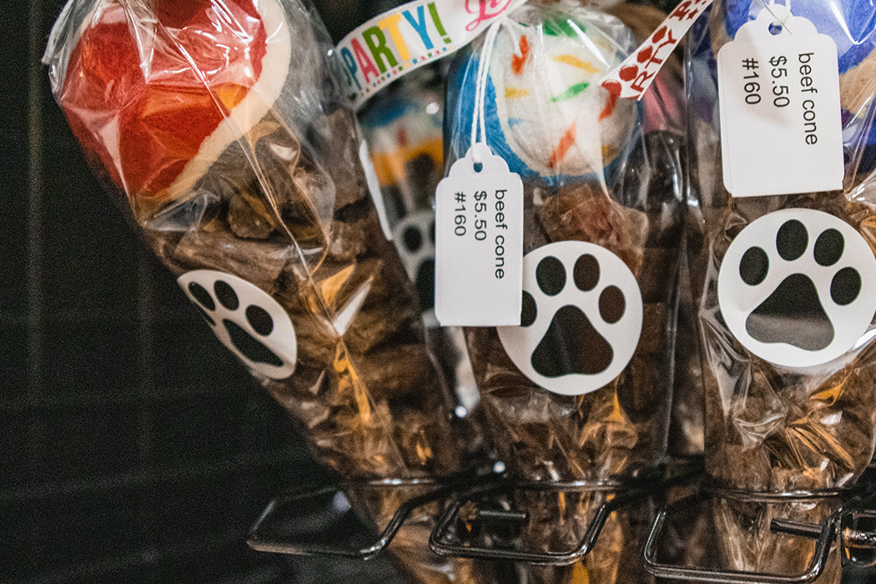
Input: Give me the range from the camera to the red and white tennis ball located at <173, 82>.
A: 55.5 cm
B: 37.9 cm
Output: B
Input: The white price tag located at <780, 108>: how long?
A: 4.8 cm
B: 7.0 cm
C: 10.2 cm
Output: A
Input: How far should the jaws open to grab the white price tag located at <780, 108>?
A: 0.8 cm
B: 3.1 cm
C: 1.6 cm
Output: B
